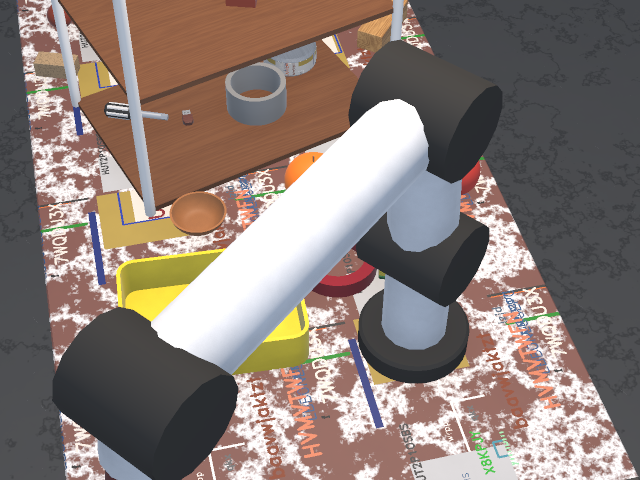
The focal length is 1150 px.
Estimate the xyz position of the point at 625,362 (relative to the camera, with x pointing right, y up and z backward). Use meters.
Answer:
(0.651, -0.261, -2.445)

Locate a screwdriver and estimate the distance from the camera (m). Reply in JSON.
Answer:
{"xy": [124, 113], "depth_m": 1.729}

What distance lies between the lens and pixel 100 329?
0.958 meters

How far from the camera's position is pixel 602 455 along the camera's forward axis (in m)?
1.364

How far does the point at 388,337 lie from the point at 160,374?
55.0cm

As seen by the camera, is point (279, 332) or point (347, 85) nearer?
point (279, 332)

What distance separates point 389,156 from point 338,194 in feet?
0.224

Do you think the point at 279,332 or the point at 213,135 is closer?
the point at 279,332

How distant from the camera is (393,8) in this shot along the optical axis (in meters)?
1.610

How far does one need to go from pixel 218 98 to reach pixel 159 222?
0.264 meters

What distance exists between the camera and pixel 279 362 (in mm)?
1436

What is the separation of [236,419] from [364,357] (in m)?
0.182

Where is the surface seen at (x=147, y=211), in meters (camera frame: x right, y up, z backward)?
(-0.243, 0.040, -1.613)

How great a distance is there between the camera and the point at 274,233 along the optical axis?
1.025 m

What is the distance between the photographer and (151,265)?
4.903 feet

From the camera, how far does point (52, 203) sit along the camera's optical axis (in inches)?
64.43

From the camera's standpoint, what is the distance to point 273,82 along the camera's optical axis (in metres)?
1.769

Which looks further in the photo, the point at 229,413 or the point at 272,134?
the point at 272,134

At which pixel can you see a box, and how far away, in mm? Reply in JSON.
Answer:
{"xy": [52, 65], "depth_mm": 1802}
